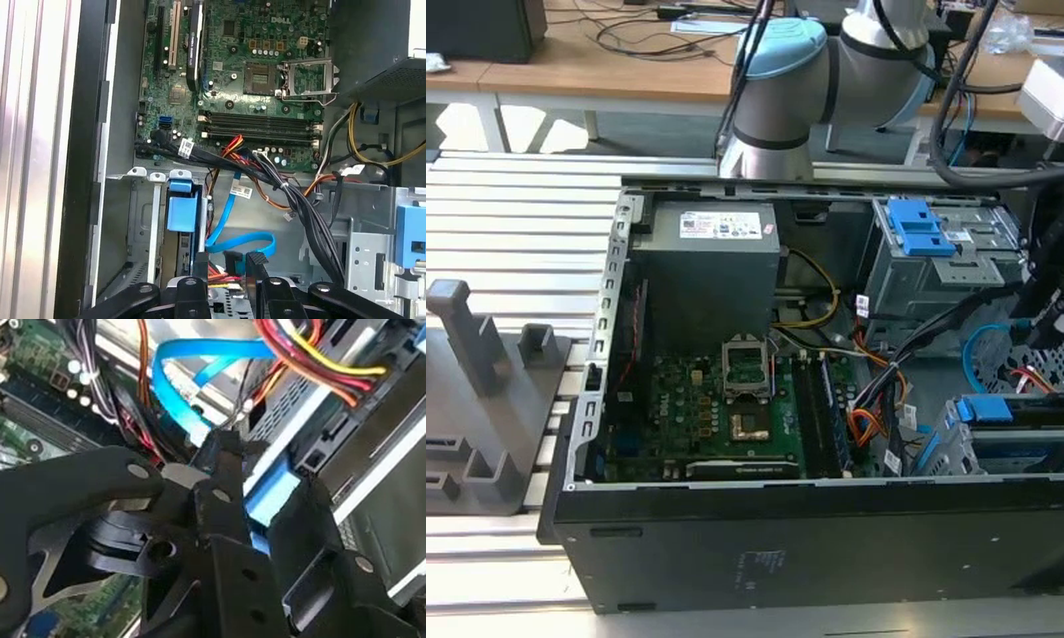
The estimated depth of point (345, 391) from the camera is 18.8 cm.
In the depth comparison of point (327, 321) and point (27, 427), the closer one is point (327, 321).
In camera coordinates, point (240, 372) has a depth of 33.8 cm.
